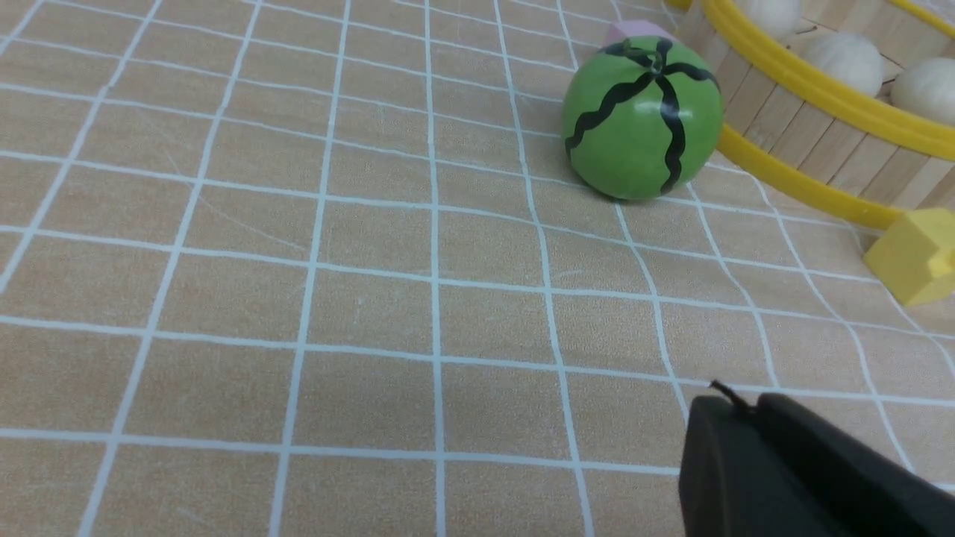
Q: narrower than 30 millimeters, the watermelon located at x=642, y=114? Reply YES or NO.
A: NO.
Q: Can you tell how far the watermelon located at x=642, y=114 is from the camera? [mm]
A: 291
